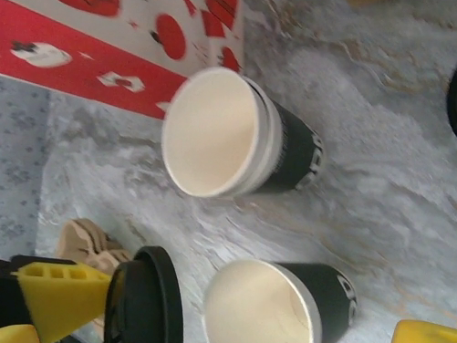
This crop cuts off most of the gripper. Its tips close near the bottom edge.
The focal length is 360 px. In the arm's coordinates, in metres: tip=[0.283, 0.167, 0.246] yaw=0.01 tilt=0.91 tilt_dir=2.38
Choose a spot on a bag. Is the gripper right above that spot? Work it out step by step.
Bag: at (56, 33)
Spot straight below the gripper: (426, 281)
Offset right in the picture ≈ -0.161 m
Offset up in the picture ≈ 0.174 m
Picture right, in the arm's axes = (cos(yaw), sin(yaw)) = (cos(0.01), sin(0.01)) = (1.000, 0.010)
Picture up, in the arm's axes = (-sin(yaw), cos(yaw)) = (-0.010, 1.000)
Move = offset right · picture right + offset up · picture up = -0.161 · (1.000, 0.010) + 0.174 · (-0.010, 1.000) = (-0.163, 0.172) m
New position = tip + move = (0.283, 0.167) + (-0.163, 0.172) = (0.120, 0.339) m
Distance to move = √((-0.163)² + 0.172²) = 0.237 m
Lined up (within 0.02 m)? 0.237 ≥ 0.02, so no
